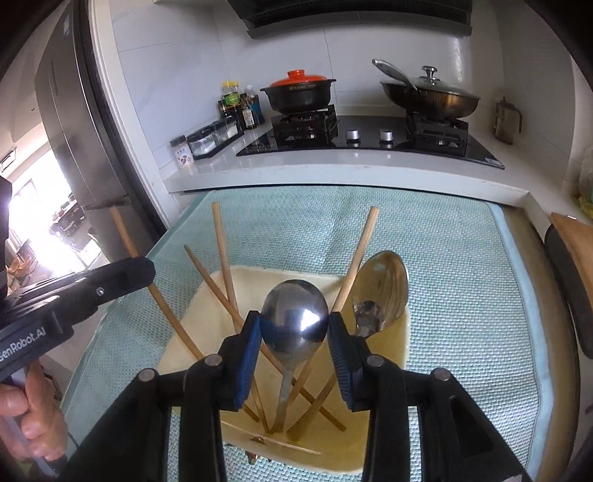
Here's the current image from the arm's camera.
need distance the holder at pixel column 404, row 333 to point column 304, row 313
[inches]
2.6 inches
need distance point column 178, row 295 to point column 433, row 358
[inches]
15.2 inches
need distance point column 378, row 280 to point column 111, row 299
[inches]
6.2 inches
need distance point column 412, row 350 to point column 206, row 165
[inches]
27.1 inches
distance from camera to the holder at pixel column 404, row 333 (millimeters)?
122 millimeters
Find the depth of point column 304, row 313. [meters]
0.110 meters
